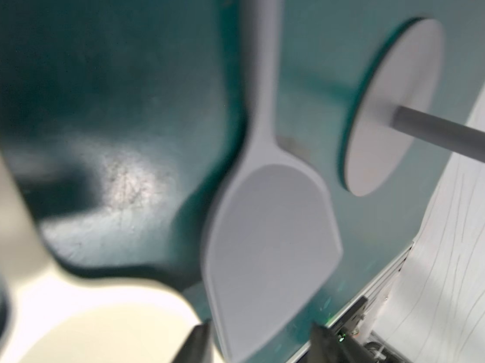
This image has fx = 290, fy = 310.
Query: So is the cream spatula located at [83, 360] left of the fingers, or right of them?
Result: left
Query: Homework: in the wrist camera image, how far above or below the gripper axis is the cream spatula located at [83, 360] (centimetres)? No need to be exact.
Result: 3 cm down
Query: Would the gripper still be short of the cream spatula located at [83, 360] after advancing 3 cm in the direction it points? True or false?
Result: false
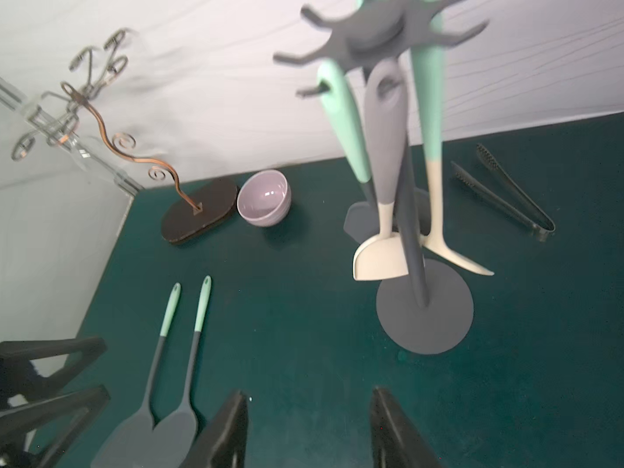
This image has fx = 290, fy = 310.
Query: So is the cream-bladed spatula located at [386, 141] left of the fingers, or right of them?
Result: right
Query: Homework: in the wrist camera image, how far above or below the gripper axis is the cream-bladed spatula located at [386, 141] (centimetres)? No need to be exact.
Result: 6 cm up
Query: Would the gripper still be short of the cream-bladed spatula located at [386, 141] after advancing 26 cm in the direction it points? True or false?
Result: false
